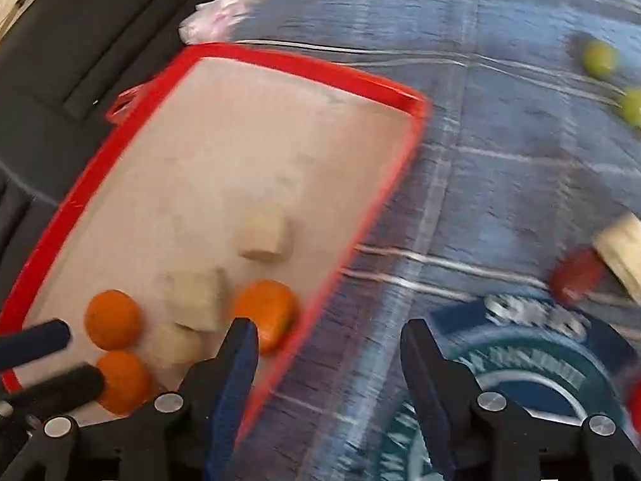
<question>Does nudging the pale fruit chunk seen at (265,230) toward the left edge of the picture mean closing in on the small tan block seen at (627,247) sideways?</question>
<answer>no</answer>
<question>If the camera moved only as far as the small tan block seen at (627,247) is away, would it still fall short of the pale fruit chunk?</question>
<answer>yes</answer>
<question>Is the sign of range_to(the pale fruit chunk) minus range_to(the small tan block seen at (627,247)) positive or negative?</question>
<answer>positive</answer>
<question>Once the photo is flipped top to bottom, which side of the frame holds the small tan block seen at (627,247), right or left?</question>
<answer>right</answer>
